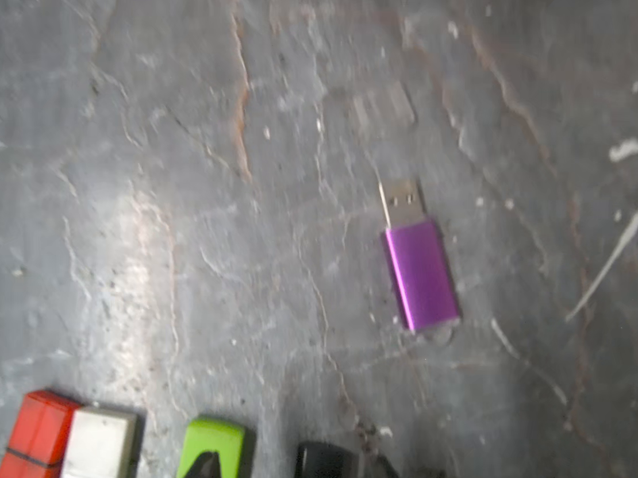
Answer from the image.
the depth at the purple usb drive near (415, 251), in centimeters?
Looks like 12.4 centimeters.

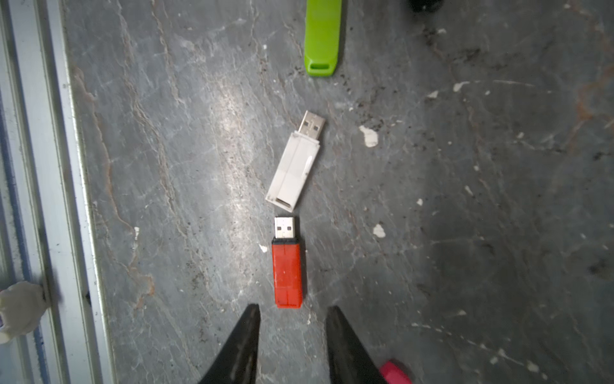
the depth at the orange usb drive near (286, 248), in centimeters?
Looks like 12.9 centimeters.

